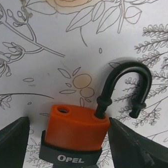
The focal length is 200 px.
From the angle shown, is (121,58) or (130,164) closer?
(130,164)

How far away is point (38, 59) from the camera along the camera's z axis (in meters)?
0.120

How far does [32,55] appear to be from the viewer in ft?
0.386

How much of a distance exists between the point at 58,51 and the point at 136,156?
72mm

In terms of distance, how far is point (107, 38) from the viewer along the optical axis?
0.117 metres

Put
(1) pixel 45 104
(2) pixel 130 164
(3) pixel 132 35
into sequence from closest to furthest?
1. (2) pixel 130 164
2. (3) pixel 132 35
3. (1) pixel 45 104

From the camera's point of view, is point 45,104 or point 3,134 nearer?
point 3,134

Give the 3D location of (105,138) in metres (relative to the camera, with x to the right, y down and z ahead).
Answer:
(0.018, 0.046, 0.163)

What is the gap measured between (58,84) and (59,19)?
4.2cm

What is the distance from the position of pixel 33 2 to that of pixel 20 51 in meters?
0.030

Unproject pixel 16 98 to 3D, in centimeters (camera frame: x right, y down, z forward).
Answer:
(-4.8, 1.0, 13.3)

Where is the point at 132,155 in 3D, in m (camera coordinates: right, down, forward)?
(0.023, 0.034, 0.091)

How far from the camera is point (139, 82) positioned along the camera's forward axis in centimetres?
13.5

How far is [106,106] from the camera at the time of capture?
129 mm

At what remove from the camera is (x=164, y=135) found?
16.7 centimetres

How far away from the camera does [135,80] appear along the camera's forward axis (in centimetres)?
13.4

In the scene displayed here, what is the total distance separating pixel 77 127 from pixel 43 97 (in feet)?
0.106

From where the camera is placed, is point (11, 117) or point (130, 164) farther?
point (11, 117)

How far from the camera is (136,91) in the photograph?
14.0 cm

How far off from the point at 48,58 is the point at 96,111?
48 mm

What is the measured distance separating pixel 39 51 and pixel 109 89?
50 millimetres

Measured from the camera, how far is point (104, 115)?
0.135 metres

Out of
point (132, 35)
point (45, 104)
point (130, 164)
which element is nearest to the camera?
point (130, 164)
